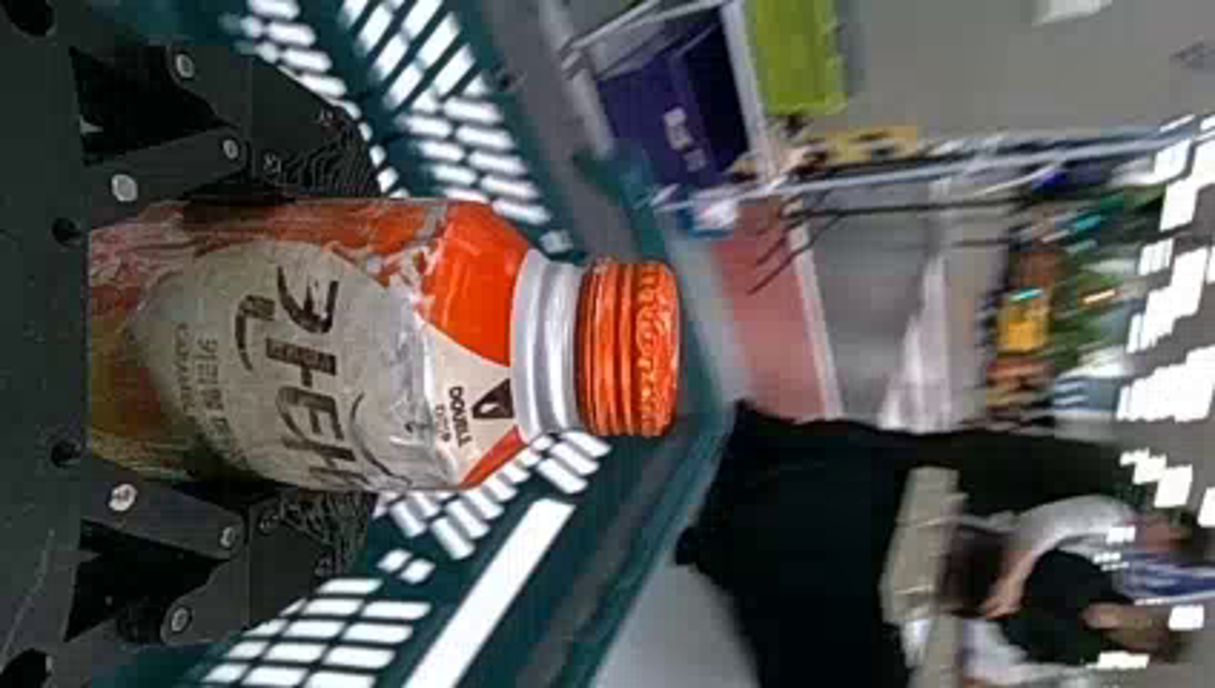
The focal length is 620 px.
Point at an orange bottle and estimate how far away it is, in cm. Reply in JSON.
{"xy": [351, 339], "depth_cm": 12.2}
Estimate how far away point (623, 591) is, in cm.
29.2
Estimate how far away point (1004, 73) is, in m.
1.648
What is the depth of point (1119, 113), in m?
1.574
